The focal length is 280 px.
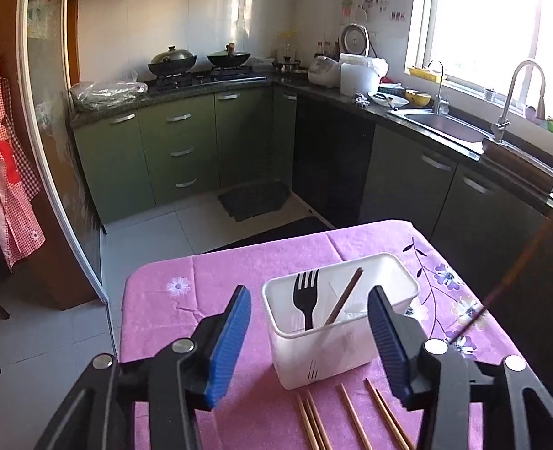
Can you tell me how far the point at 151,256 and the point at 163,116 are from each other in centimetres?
79.9

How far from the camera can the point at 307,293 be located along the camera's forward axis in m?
0.275

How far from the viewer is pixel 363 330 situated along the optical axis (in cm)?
24.4

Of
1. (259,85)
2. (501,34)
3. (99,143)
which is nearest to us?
(501,34)

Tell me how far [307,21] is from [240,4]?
0.559 metres

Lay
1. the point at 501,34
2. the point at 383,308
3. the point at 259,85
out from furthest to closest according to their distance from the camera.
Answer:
the point at 259,85
the point at 501,34
the point at 383,308

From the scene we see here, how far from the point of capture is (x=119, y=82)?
1338mm

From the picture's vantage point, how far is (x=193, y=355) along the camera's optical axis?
77mm

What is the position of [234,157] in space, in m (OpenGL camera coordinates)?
(-0.288, 0.455, -1.857)

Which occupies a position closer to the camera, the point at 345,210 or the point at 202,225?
the point at 345,210

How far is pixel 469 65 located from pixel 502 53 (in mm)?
230

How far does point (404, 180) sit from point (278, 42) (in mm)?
1741

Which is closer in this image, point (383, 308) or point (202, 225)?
point (383, 308)

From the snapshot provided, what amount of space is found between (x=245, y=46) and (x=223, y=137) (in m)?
0.874

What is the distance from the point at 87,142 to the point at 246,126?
1.019 metres

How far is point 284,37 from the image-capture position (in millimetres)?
1954

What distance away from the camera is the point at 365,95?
4.021 feet

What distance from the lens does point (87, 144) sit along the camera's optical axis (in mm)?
1290

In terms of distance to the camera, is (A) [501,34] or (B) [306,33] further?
(B) [306,33]

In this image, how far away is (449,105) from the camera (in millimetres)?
1194

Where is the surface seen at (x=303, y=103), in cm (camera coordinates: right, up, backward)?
(13.8, 67.1, -144.7)

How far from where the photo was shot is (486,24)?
2.897 feet

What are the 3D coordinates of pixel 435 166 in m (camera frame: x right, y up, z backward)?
(0.559, 0.209, -0.869)
